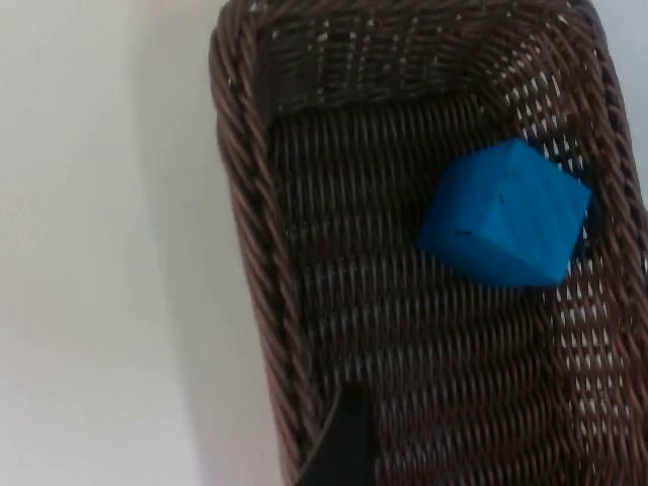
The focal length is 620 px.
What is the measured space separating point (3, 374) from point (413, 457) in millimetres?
187

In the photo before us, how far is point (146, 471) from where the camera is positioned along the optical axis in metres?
0.270

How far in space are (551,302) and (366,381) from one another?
0.108 meters

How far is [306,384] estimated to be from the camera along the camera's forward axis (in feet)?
0.748

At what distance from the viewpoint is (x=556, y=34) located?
29.9 cm

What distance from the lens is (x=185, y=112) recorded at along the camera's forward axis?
0.293 m

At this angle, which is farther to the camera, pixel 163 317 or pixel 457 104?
pixel 457 104

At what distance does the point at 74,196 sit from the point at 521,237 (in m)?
0.195

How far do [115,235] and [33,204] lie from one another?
0.035 meters

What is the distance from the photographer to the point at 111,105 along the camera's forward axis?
28.2cm

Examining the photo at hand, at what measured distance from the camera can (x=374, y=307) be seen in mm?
304

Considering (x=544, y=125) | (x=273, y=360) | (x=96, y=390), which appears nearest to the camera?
(x=273, y=360)

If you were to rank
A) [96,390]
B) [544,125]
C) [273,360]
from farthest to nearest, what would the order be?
[544,125]
[96,390]
[273,360]

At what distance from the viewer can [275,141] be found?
0.294m

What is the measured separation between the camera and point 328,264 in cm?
29.8

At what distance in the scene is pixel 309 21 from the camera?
9.95 inches

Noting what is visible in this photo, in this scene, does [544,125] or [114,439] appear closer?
[114,439]

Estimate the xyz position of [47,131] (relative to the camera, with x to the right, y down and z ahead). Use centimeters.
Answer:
(-12.2, -5.3, 27.2)

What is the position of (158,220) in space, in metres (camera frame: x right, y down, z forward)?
(-0.077, -0.015, 0.283)

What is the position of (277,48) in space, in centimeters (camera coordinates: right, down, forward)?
(-2.1, -8.6, 25.9)

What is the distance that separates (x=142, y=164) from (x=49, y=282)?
0.215 feet

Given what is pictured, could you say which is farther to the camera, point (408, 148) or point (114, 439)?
point (408, 148)

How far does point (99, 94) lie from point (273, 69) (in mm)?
80
